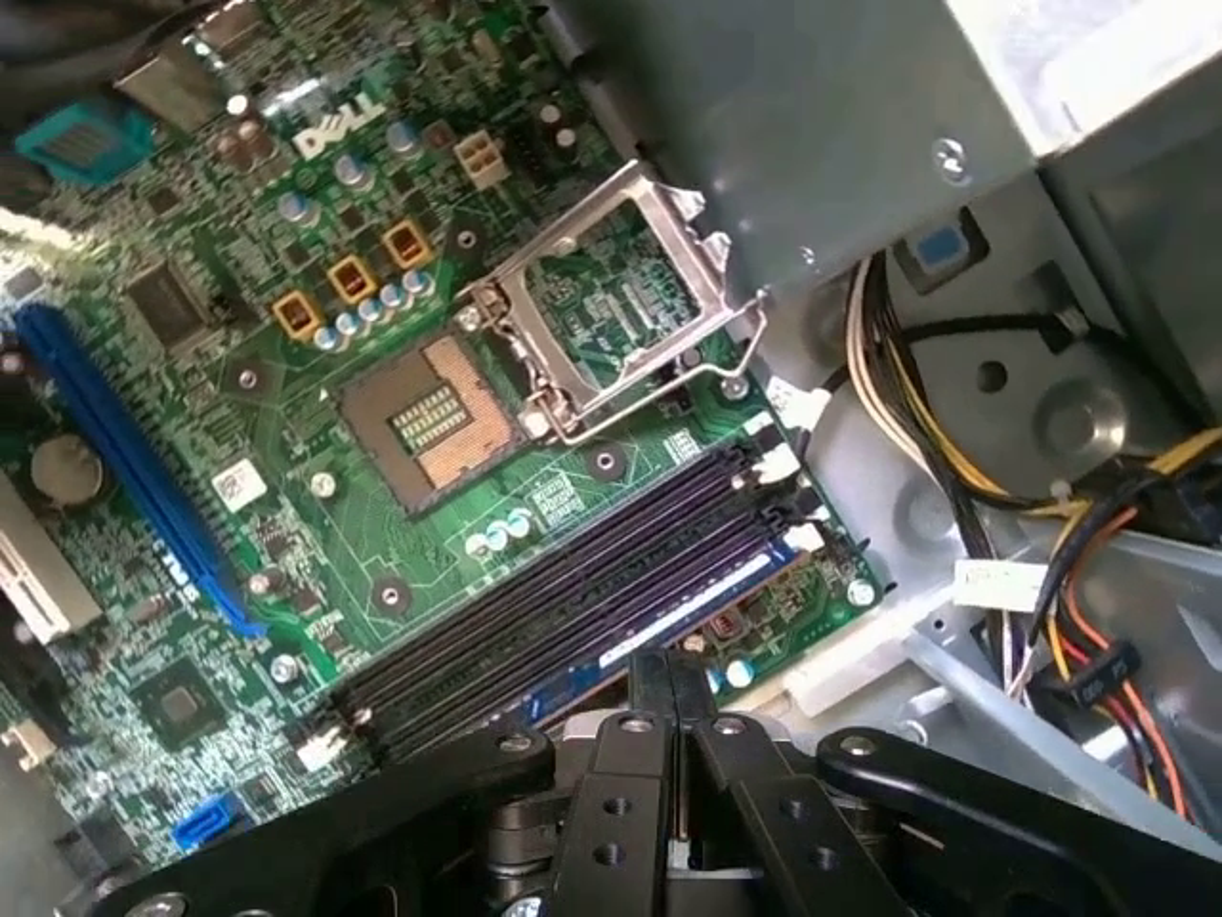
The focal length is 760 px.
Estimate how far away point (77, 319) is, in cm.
21.5
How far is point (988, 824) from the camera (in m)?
0.09
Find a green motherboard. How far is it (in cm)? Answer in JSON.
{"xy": [222, 276], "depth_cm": 21.5}
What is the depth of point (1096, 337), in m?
0.23
